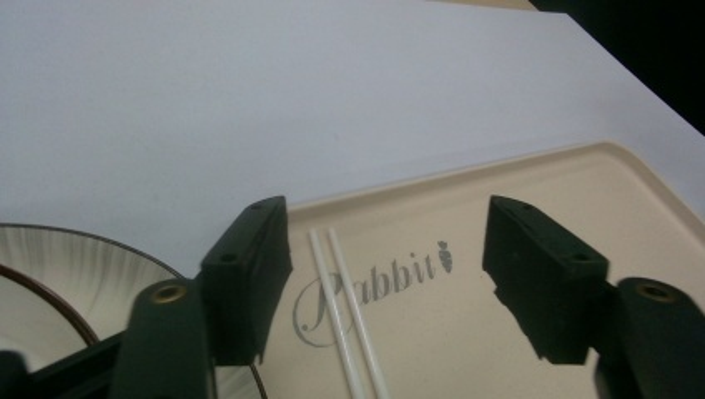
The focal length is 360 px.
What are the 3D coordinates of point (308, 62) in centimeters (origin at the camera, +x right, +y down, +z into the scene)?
(-3.5, -10.8, 28.2)

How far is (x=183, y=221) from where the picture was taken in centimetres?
17.8

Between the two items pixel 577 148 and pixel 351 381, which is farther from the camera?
pixel 577 148

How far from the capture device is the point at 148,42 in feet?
0.791

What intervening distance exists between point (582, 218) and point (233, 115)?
0.264 m

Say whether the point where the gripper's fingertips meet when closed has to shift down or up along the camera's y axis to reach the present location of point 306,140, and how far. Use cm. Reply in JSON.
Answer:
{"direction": "up", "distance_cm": 4.6}

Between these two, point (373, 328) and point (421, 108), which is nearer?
point (373, 328)

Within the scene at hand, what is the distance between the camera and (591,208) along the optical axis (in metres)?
0.284

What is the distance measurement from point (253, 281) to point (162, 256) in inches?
4.57

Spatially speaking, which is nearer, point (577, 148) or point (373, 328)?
point (373, 328)

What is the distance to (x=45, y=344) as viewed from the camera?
4.98 inches

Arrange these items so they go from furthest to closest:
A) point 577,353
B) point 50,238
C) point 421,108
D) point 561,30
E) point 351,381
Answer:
point 561,30 → point 421,108 → point 351,381 → point 50,238 → point 577,353

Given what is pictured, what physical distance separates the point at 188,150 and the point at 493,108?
259 millimetres

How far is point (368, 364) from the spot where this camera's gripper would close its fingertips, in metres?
0.083

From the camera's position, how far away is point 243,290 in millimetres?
69

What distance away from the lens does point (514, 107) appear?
0.343 meters

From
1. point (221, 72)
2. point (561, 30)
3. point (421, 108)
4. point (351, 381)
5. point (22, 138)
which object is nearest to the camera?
point (351, 381)

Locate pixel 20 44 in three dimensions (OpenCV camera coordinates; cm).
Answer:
(-19.3, -9.0, 20.8)

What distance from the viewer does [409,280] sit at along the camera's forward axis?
0.641 ft

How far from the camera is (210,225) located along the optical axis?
18.1 centimetres

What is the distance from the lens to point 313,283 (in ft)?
0.581

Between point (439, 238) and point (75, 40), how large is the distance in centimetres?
25.6

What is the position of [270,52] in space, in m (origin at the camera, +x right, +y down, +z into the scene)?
(-0.063, -0.113, 0.275)

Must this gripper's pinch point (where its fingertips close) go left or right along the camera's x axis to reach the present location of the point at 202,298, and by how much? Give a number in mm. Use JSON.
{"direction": "left", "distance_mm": 37}

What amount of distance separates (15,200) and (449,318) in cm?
21.3

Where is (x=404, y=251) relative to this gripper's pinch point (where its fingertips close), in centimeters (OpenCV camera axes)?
(2.0, 2.2, 9.1)

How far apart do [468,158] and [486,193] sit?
0.115ft
